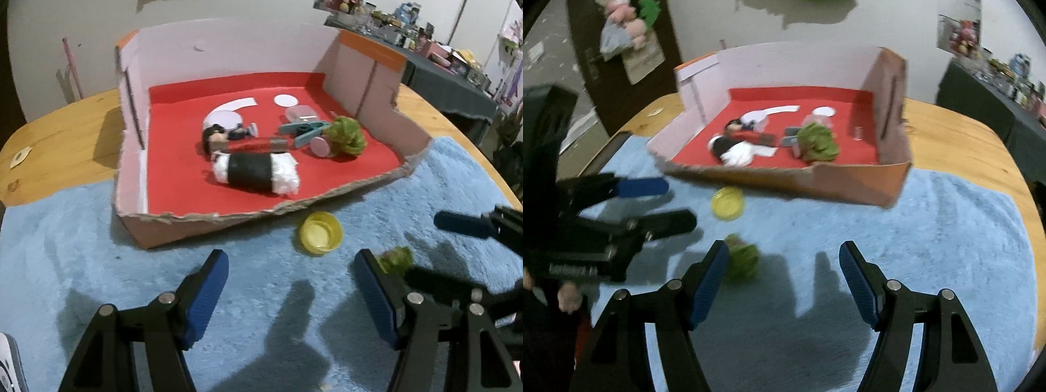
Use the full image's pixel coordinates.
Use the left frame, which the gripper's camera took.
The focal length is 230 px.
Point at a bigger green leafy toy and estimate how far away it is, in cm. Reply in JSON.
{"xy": [345, 135], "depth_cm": 20.2}
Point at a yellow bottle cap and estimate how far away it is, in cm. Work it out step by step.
Position in the image: (321, 232)
Edges: (309, 214), (328, 251)
Span in the image = √((328 - 309)² + (251 - 214)²) = 42 px
True span ≈ 3.0 cm
Depth = focal length × true span / span in the image = 230 × 3.0 / 42 = 16.4 cm
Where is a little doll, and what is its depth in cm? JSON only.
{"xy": [217, 137], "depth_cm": 19.4}
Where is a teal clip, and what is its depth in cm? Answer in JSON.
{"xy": [302, 130], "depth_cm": 23.2}
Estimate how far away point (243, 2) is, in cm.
79.2
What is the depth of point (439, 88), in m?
0.756
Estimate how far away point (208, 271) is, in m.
0.093
